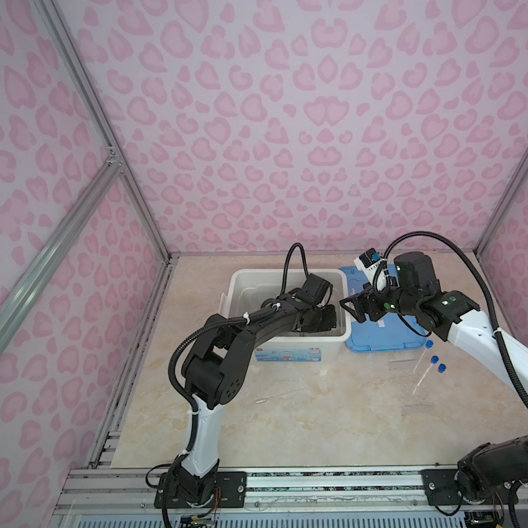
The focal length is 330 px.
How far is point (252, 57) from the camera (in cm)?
79.7
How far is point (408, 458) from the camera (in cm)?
79.7
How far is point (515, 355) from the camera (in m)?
0.482
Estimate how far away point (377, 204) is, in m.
1.105
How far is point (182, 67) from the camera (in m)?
0.808
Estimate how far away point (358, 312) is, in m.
0.710
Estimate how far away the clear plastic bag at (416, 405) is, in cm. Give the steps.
Edges: (398, 405), (435, 405)
Actual size ≈ 9.8 cm
Size in the image = 435 − 398 = 37 px
Distance from the camera = focal length × actual size / size in the image = 330 × 9.8 / 37 = 87.4 cm
